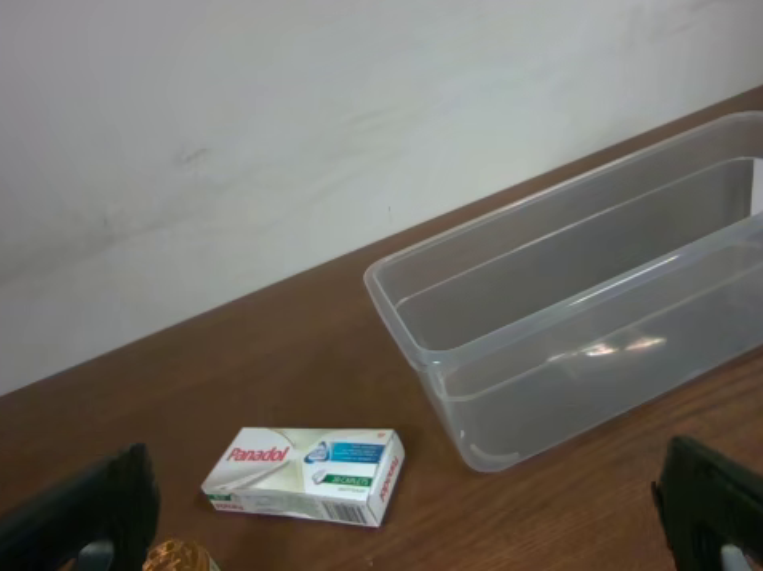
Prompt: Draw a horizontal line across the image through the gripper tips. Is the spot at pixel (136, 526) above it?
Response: no

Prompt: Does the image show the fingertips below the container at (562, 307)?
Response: yes

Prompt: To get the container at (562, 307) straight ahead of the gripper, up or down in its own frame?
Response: down

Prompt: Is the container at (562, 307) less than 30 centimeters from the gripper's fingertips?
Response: yes

